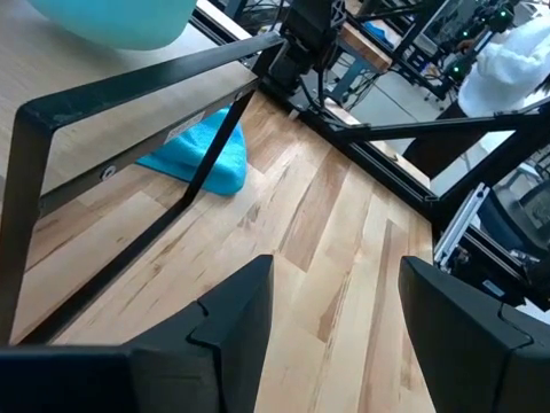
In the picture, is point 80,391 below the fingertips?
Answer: yes
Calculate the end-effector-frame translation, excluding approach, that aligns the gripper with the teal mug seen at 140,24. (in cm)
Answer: left 8.5; up 7.7
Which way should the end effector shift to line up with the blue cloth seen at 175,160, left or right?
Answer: left
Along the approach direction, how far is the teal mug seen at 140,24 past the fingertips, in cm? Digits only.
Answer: 8.3
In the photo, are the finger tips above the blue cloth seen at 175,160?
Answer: no
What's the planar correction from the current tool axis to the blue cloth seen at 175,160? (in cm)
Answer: left 14.6; down 2.5
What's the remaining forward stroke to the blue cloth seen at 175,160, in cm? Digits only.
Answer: 27.3
